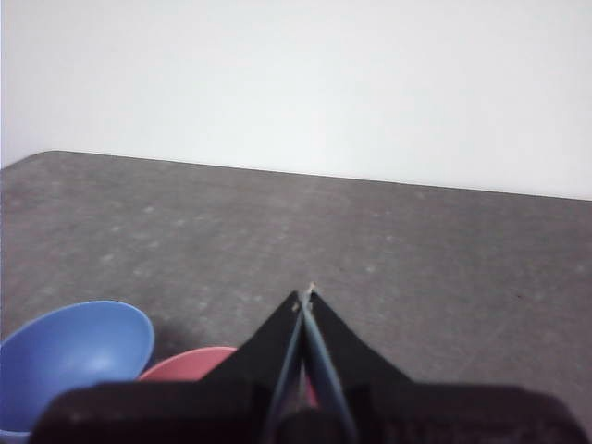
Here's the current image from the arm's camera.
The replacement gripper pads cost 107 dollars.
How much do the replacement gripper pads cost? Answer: The replacement gripper pads cost 107 dollars.
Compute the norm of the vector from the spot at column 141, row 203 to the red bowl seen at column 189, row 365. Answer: 454 mm.
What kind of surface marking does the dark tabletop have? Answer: Faint, mottled speckles
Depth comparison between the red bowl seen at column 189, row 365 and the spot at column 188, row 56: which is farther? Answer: The spot at column 188, row 56.
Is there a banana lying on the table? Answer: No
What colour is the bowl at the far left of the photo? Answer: Blue
